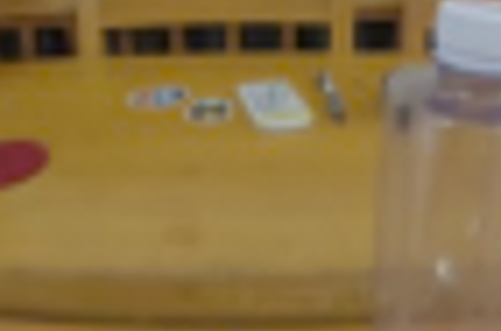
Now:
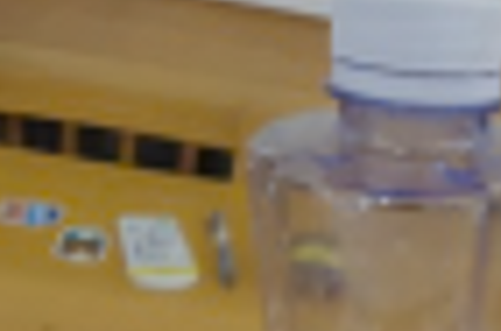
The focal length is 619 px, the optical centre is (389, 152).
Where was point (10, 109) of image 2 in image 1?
[121, 24]
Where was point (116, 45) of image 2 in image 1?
out of view
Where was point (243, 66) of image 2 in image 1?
out of view
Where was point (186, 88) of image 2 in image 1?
out of view
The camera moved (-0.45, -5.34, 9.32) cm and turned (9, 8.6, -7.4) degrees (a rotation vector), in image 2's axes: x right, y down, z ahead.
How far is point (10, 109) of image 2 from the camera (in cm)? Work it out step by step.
Match in image 1: (121, 24)
Lens distortion: too large to triangulate
Depth by eye ≈ 60.8 cm
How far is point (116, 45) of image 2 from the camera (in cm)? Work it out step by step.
Match in image 1: out of view, so can't triangulate
Depth by eye ≈ 64.1 cm
